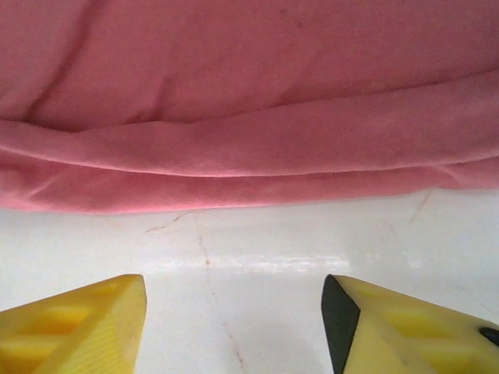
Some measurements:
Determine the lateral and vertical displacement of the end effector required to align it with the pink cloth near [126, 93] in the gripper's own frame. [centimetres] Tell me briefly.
Move the gripper 6.4 cm left and 2.9 cm up.
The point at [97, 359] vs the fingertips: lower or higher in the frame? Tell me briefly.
The point at [97, 359] is lower in the frame.
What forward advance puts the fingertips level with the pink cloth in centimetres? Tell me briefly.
Roughly 12.2 cm ahead of the tips.
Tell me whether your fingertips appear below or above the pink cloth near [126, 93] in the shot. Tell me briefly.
In the shot, the fingertips are below the pink cloth near [126, 93].
